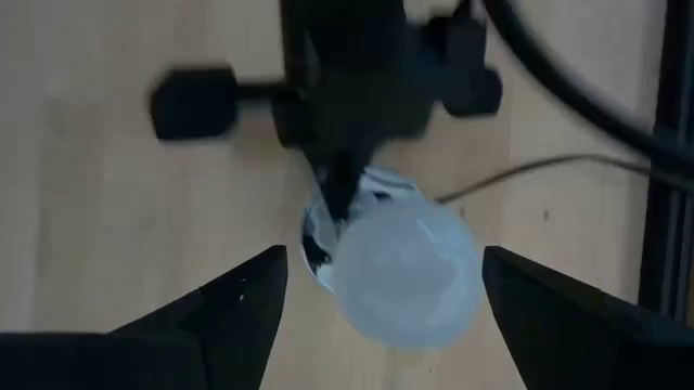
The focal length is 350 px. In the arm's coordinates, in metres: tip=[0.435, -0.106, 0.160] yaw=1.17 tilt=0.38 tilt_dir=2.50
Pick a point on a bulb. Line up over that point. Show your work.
Bulb: at (406, 277)
Going straight down, the gripper lands at: (369, 243)
Offset right in the picture ≈ 0.014 m
Offset up in the picture ≈ -0.015 m
Picture right, in the arm's axes = (cos(yaw), sin(yaw)) = (cos(1.17), sin(1.17)) = (0.390, 0.921)
Picture up, in the arm's axes = (-sin(yaw), cos(yaw)) = (-0.921, 0.390)
Move = offset right · picture right + offset up · picture up = 0.014 · (0.390, 0.921) + (-0.015) · (-0.921, 0.390) = (0.019, 0.007) m
Target = tip + move = (0.435, -0.106) + (0.019, 0.007) = (0.454, -0.099) m
Distance to move = √(0.019² + 0.007²) = 0.02025 m
Lined up before moving (within 0.02 m)? 0.02025 ≥ 0.02, so no
